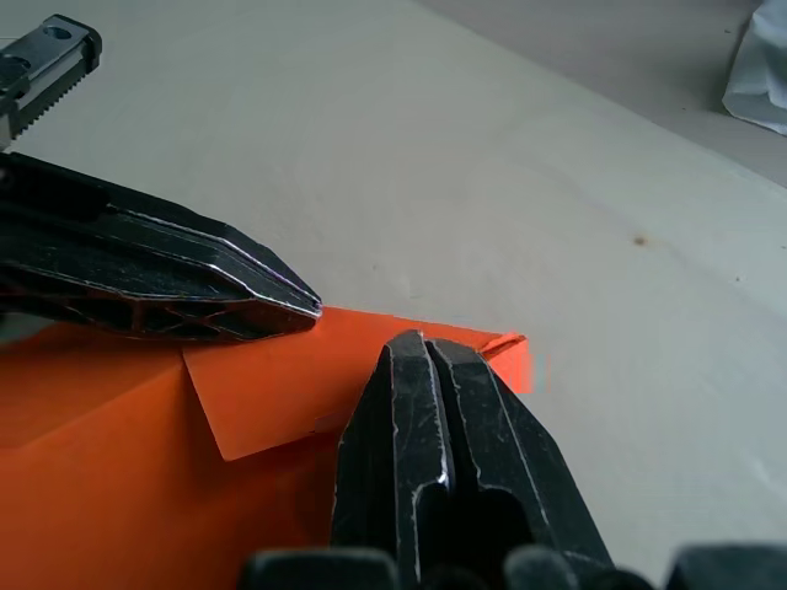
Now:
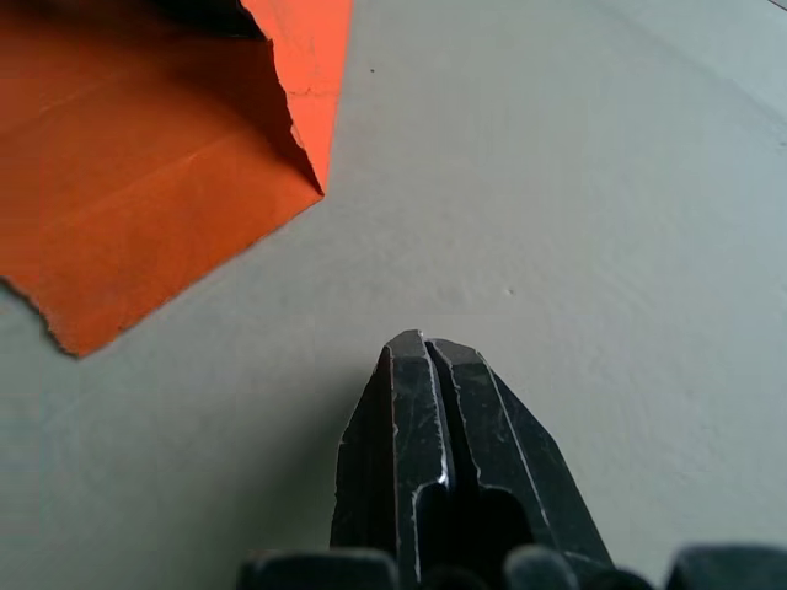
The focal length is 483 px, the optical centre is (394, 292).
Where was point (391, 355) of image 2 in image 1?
on the gripper
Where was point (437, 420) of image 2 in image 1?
on the gripper
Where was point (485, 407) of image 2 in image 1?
on the gripper
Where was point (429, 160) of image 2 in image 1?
out of view
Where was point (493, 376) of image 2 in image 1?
on the gripper
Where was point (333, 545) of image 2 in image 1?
on the gripper
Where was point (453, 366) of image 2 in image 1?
on the gripper
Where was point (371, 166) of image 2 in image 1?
out of view
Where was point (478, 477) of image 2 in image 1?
on the gripper
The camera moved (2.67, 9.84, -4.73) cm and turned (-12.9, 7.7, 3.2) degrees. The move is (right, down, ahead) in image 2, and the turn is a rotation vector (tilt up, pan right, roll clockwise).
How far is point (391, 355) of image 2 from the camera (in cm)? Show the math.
Same point in image 1: it moves with the camera, so can't triangulate
Depth ≈ 7.7 cm
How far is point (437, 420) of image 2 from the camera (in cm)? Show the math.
Same point in image 1: it moves with the camera, so can't triangulate
Depth ≈ 6.4 cm
